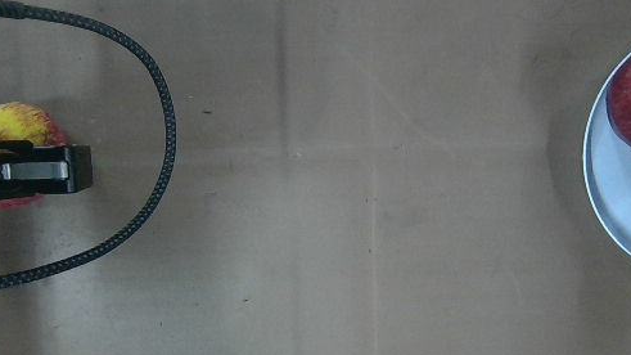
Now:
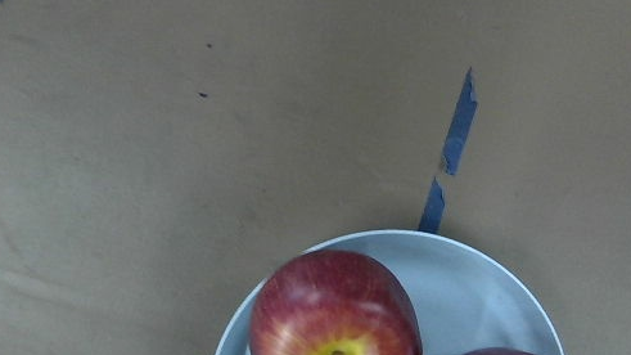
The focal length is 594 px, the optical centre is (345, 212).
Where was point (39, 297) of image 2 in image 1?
[442, 156]
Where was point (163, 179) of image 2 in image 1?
[504, 48]
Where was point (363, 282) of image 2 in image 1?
out of view
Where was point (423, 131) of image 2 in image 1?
out of view
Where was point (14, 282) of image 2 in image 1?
[423, 151]
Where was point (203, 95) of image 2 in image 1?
out of view
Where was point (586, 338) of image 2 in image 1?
out of view
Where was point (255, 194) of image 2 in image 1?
[568, 38]
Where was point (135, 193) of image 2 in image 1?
[488, 64]
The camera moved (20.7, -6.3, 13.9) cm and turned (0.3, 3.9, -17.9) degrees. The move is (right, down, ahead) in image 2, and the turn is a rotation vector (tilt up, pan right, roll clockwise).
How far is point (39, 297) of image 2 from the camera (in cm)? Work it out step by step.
Same point in image 1: (442, 156)
Lens distortion: small
With the camera's turn undone = (442, 156) rotated by (-0.3, -3.9, 17.9) degrees = (413, 186)
Shift in x = 413 - 39 = 374 px
Pixels from centre = 413 - 345 = 68 px
Depth = (focal length * move right - pixels from centre * move ahead) / shift = (594 * 20.7 - 68 * 13.9) / 374 = (12295.8 - 945.2) / 374 = 11350.6 / 374 = 30.3 cm
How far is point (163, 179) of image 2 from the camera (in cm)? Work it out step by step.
Same point in image 1: (504, 48)
Lens distortion: small
With the camera's turn undone = (504, 48) rotated by (-0.3, -3.9, 17.9) degrees = (503, 104)
Shift in x = 503 - 163 = 340 px
Pixels from centre = 503 - 345 = 158 px
Depth = (focal length * move right - pixels from centre * move ahead) / shift = (594 * 20.7 - 158 * 13.9) / 340 = (12295.8 - 2196.2) / 340 = 10099.6 / 340 = 29.7 cm
